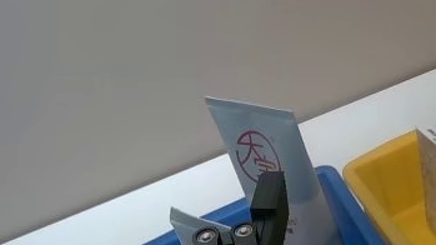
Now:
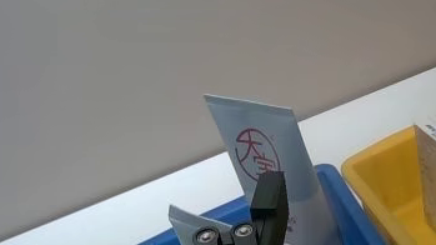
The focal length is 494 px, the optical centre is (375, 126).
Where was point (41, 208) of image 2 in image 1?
[43, 209]
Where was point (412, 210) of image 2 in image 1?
[414, 215]
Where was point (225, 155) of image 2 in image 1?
[226, 157]
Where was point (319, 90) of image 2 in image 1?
[320, 92]
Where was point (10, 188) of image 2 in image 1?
[12, 189]
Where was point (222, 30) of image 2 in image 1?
[224, 32]
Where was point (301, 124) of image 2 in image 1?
[302, 126]
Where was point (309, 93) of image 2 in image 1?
[310, 94]
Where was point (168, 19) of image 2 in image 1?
[169, 21]
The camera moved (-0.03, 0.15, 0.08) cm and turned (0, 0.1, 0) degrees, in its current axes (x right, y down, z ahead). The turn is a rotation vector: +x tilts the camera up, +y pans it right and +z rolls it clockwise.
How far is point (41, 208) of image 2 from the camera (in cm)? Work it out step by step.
Same point in image 1: (43, 209)
Lens distortion: too large to triangulate
Estimated depth ≈ 52.6 cm
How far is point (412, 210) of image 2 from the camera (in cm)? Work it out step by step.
Same point in image 1: (414, 215)
Lens distortion: small
Without the rotation = (414, 215) rotated by (0, -0.1, 0) degrees = (413, 215)
Parallax in y = 215 - 210 = 5 px, too small to triangulate
Estimated depth ≈ 43.6 cm
